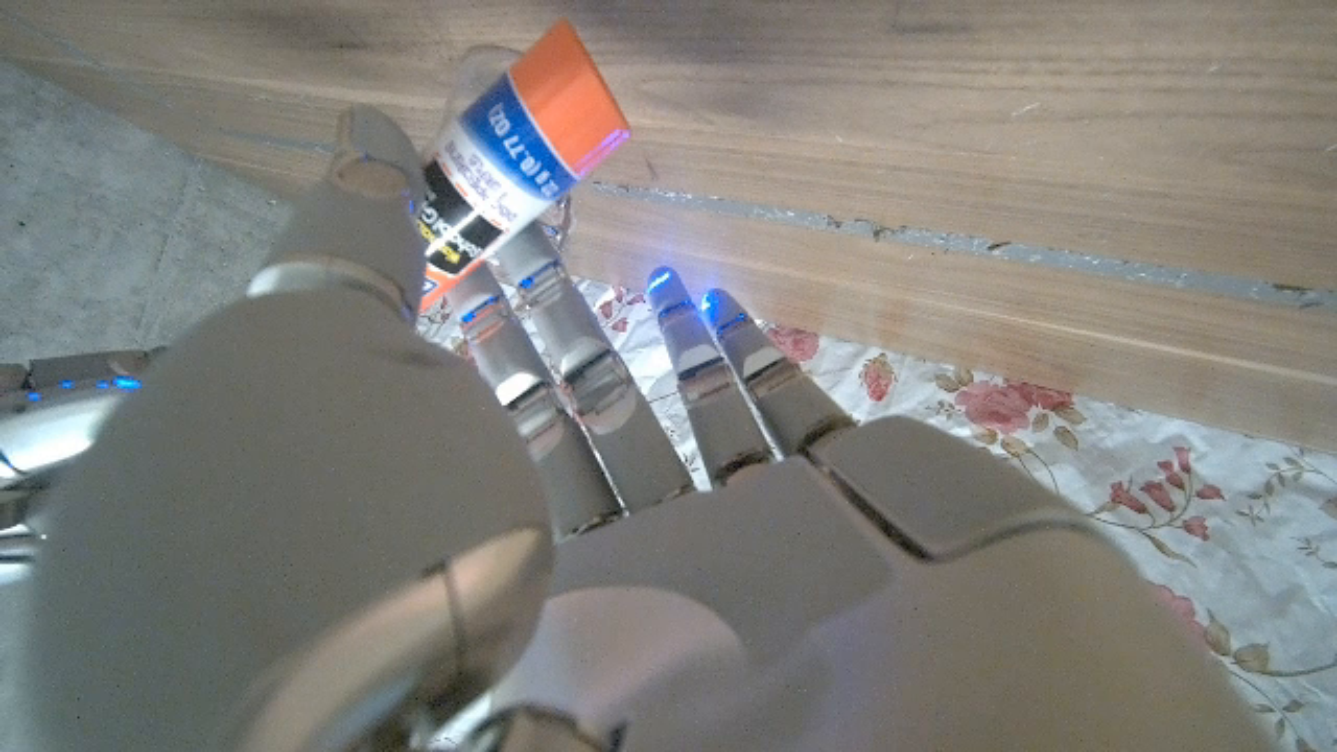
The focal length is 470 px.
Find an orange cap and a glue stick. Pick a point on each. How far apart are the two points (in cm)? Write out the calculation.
Orange cap: pixel (565, 92), depth ≈ 9.9 cm
Glue stick: pixel (527, 138), depth ≈ 10.2 cm
Offset in the image plane ≈ 1.1 cm
Depth offset = 10.2 − 9.9 = 0.3 cm
Straight-line distance = √(offset in the image plane² + depth offset²) = √(1.1² + 0.3²) = 1.1 cm
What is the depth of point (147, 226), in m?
0.62
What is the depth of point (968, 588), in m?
0.05
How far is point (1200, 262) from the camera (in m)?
0.21
